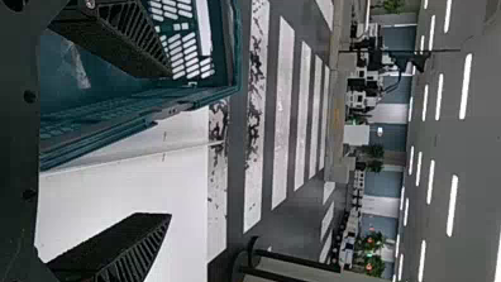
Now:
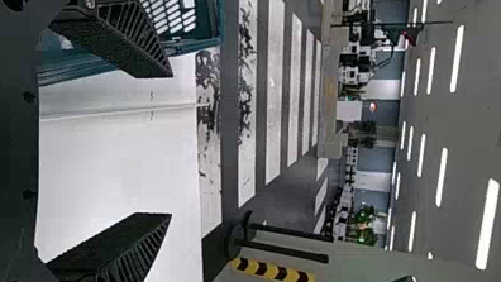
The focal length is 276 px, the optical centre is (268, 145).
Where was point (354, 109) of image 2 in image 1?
[362, 133]
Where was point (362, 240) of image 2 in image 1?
[369, 268]
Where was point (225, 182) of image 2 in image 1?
[231, 207]
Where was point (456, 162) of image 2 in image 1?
[468, 191]
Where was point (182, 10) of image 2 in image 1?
[200, 58]
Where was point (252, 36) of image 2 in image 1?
[262, 62]
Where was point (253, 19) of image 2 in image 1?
[264, 46]
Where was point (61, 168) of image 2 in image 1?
[71, 217]
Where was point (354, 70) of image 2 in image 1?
[362, 94]
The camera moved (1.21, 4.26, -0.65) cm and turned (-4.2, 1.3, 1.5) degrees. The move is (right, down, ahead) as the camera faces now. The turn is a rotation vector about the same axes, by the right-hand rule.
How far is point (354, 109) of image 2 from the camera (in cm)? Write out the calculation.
In image 1: (362, 133)
Lens distortion: small
Corrected for the turn = (362, 133) rotated by (4.2, -1.3, -1.5) degrees = (355, 110)
Parallax in x = 355 - 354 = 1 px, too small to triangulate
Depth by eye ≈ 856.0 cm
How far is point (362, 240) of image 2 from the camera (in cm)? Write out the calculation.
In image 1: (369, 268)
Lens distortion: small
Corrected for the turn = (369, 268) rotated by (4.2, -1.3, -1.5) degrees = (362, 241)
Parallax in y = 241 - 240 = 1 px, too small to triangulate
Depth by eye ≈ 998.3 cm
